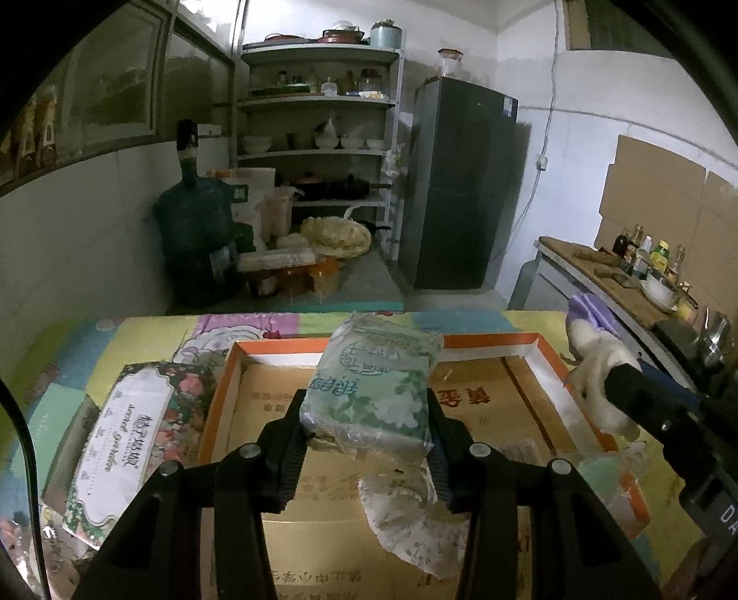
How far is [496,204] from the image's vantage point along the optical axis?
1702mm

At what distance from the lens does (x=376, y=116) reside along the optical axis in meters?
1.601

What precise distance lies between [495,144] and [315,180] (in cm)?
120.8

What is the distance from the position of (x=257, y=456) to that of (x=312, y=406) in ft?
0.090

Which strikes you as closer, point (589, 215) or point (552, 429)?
point (552, 429)

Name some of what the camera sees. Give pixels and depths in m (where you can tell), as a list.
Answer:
- dark fridge [461,184]: 1.564 m
- counter [608,281]: 0.679 m
- orange-rimmed cardboard box lid [488,341]: 0.257 m
- water jug [193,226]
- plush [595,369]: 0.105 m
- floral tissue box [124,438]

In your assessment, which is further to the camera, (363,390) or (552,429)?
(552,429)

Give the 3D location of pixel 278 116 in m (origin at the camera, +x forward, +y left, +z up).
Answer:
(1.477, 0.593, 1.399)

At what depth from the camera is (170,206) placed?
0.645m

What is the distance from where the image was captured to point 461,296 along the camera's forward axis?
2043mm

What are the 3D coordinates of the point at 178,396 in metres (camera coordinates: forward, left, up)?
(0.145, 0.118, -0.046)

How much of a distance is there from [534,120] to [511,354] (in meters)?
2.017

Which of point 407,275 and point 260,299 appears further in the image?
point 407,275

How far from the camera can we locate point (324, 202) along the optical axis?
5.485ft

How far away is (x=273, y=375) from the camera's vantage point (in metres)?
0.233

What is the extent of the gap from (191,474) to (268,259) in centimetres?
84.5

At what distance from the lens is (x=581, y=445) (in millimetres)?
177

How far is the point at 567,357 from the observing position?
280mm
